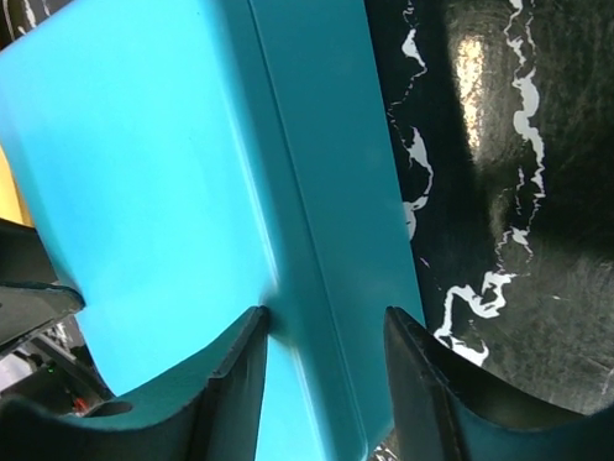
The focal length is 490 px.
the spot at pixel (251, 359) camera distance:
4 inches.
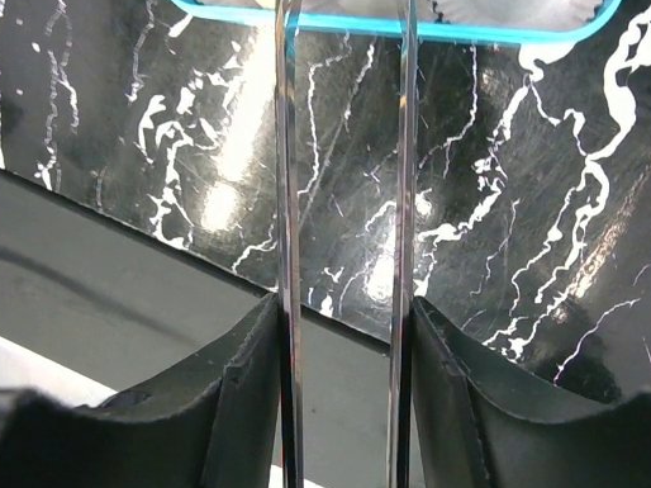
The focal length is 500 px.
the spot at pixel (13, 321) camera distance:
14 inches.
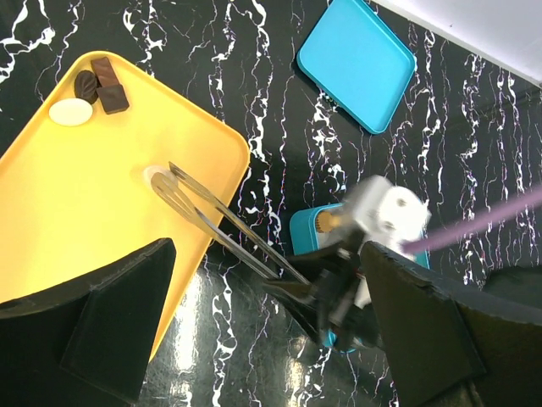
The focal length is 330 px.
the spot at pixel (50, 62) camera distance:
14 inches.
